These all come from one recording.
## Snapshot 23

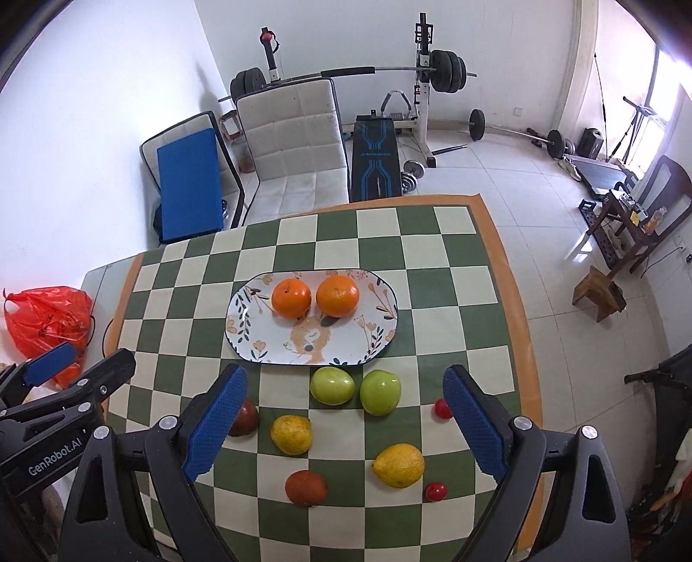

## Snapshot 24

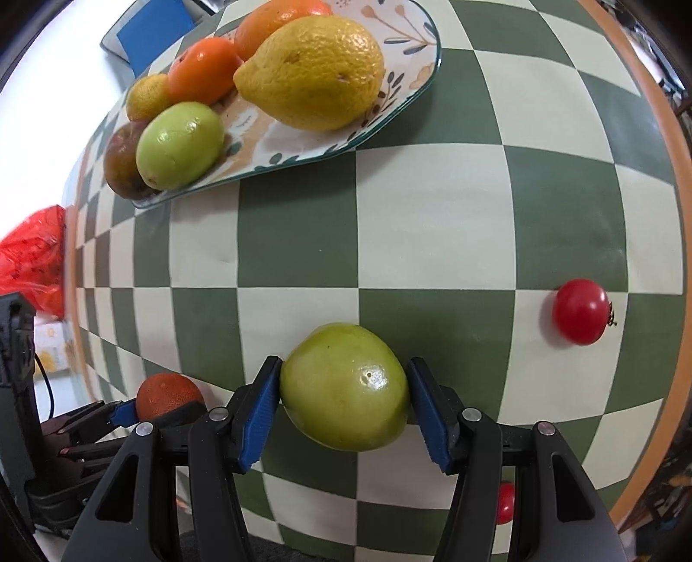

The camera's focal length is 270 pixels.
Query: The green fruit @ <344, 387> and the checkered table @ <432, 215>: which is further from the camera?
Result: checkered table
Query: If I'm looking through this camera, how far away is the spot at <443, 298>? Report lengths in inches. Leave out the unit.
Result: 4.8
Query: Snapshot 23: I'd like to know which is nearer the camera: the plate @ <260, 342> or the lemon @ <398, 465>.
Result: lemon
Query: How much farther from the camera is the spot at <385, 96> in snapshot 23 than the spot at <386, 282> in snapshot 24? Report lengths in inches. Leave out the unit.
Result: 59.6
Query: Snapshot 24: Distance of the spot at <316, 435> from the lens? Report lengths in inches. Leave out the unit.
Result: 3.5
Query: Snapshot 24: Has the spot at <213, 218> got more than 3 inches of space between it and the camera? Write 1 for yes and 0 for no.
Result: 1
